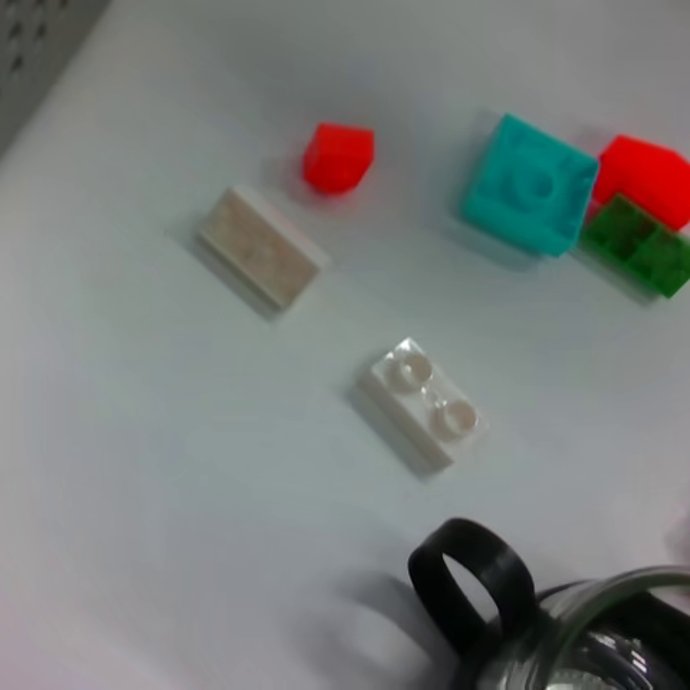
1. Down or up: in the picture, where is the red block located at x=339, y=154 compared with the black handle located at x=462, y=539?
up
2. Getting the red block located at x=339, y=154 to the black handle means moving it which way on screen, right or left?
right
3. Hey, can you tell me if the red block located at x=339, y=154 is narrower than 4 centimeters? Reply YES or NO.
YES
